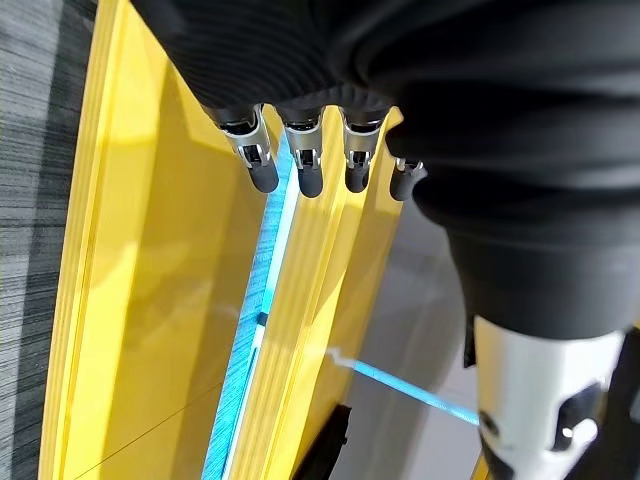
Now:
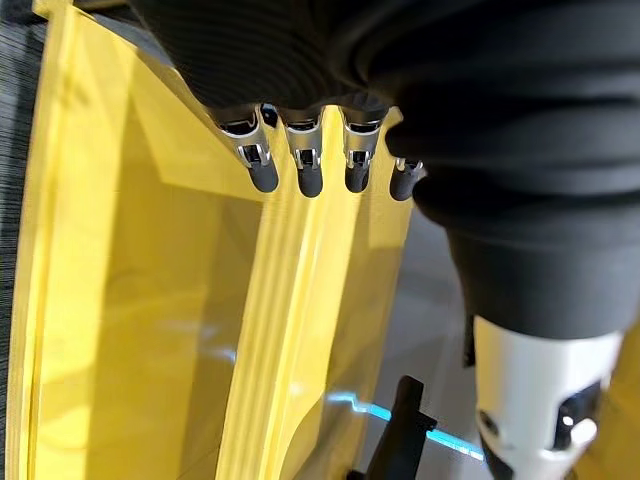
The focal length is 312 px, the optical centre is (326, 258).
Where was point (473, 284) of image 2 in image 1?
on the gripper
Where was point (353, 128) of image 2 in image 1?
on the gripper
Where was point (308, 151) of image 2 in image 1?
on the gripper
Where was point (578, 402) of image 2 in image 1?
on the gripper
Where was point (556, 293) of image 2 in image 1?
on the gripper
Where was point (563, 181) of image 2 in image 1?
on the gripper
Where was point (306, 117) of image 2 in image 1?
on the gripper
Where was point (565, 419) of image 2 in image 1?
on the gripper
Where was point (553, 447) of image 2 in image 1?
on the gripper
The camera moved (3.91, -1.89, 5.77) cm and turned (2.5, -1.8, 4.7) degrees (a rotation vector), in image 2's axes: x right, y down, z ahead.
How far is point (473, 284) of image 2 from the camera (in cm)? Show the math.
Same point in image 1: it moves with the camera, so can't triangulate
Estimated depth: about 6.3 cm
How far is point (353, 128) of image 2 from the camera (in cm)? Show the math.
Same point in image 1: it moves with the camera, so can't triangulate
Estimated depth: about 13.8 cm
